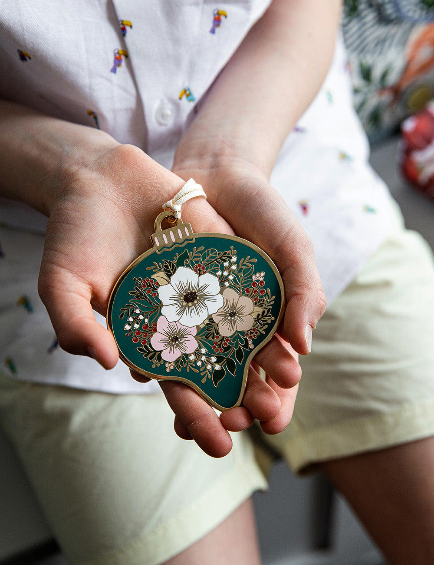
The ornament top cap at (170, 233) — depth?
It's about 0.332 meters away.
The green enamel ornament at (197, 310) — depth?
It's about 0.327 meters away.
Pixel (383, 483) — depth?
It's about 0.387 meters away.
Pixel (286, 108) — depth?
It's about 0.394 meters away.
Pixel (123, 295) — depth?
It's about 0.323 meters away.
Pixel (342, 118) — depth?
It's about 0.465 meters away.
